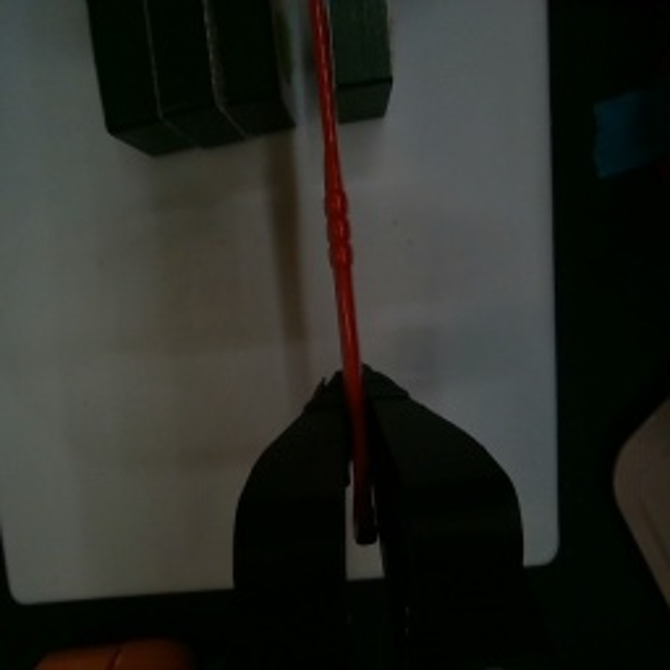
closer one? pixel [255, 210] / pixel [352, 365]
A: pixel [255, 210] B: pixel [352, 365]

B

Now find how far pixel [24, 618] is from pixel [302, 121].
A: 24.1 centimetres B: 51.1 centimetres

A

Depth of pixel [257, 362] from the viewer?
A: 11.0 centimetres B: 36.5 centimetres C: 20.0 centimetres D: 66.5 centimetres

C

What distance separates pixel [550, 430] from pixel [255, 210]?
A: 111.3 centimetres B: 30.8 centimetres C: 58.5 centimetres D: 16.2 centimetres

D

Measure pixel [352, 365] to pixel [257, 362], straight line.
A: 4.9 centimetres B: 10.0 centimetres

B

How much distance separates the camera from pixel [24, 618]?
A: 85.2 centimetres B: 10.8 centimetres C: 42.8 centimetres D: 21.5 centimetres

D

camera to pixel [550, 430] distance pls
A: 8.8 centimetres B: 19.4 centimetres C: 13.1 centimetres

B

